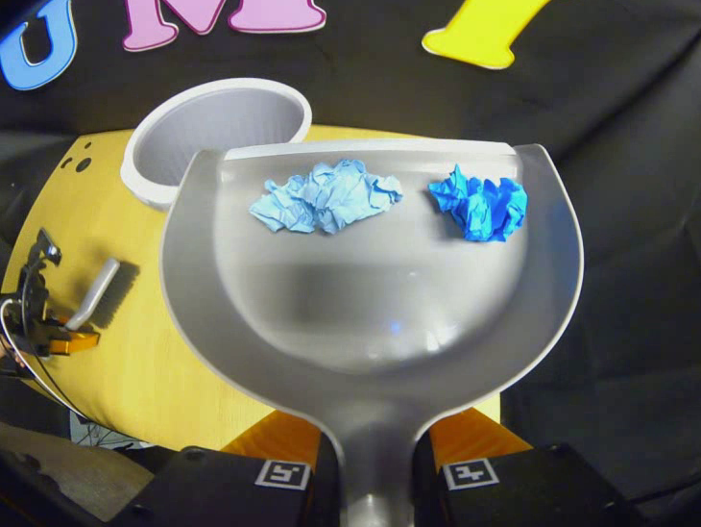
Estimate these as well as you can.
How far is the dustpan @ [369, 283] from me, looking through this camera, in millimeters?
Roughly 154 millimeters.

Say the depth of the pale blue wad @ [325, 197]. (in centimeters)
Roughly 15.7 centimeters.

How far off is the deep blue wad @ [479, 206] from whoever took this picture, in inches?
Roughly 5.8 inches.

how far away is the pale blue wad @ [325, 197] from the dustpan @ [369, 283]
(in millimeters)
Roughly 55 millimeters.

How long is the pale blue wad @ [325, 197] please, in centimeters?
Roughly 7.8 centimeters.

